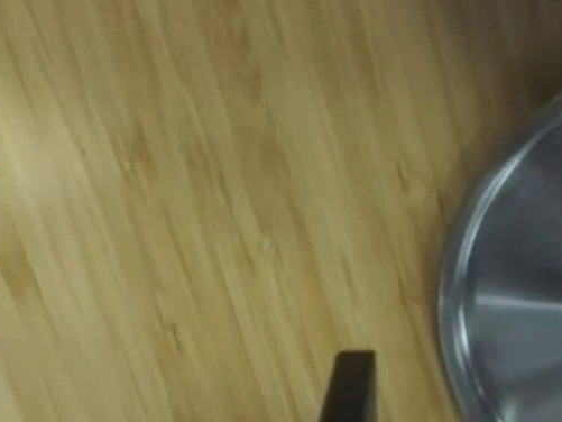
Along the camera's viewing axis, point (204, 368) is 8.8 inches out.
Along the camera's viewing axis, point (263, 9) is 7.9 inches out.
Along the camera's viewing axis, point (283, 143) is 8.1 inches out.
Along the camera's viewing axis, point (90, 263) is 8.9 inches out.
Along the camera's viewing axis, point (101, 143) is 8.6 inches out.
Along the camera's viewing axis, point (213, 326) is 8.7 inches out.
